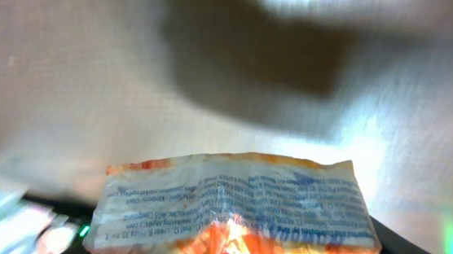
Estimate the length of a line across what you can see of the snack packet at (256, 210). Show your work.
Real size ~ 6.9 cm
Edges: (95, 210), (366, 210)
Size in pixels = 366 - 95 = 271 px
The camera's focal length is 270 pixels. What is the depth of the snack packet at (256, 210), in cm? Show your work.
Distance = focal length * real size / size in pixels = 270 * 6.9 / 271 = 6.9 cm
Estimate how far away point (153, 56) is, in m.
0.091
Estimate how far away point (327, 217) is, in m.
0.064
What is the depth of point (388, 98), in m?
0.080
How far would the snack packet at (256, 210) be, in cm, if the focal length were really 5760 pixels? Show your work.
Distance = focal length * real size / size in pixels = 5760 * 6.9 / 271 = 146.7 cm
